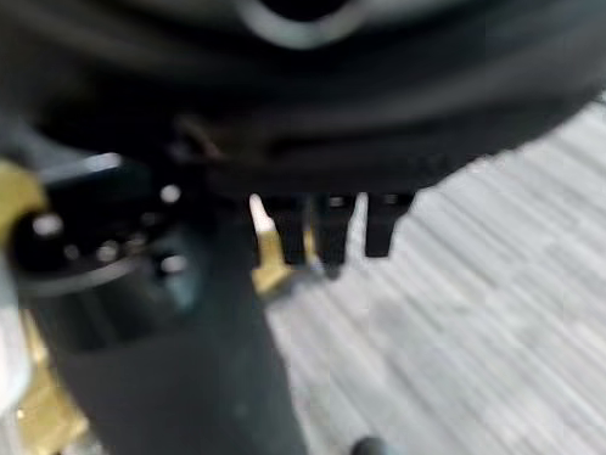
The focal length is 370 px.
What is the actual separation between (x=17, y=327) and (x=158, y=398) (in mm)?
443

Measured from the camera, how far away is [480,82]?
4.7 cm

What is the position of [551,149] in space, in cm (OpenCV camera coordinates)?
(45.3, -14.2, 65.2)

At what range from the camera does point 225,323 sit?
7.2 cm

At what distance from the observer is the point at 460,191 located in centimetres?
66.1

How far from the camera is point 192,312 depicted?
0.07 metres

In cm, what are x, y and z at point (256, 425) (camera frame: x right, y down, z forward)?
(-1.1, 4.5, 8.0)

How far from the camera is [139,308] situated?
0.201ft

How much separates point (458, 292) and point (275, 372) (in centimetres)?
55.8

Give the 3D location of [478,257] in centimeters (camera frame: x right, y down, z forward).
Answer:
(29.6, 5.0, 59.3)

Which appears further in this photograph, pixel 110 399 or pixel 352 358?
pixel 352 358

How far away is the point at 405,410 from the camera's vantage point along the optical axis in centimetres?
51.0

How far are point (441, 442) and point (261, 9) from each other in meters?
0.58

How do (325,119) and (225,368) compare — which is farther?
(225,368)

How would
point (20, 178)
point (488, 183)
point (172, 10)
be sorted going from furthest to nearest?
point (488, 183) → point (20, 178) → point (172, 10)

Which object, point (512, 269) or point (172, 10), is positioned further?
point (512, 269)

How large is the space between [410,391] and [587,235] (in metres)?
0.38

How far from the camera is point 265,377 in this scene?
82 millimetres

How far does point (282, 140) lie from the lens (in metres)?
0.05

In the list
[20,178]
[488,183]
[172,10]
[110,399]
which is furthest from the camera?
[488,183]

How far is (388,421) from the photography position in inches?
20.09

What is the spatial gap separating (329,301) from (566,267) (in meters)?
0.39

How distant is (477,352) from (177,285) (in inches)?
22.43
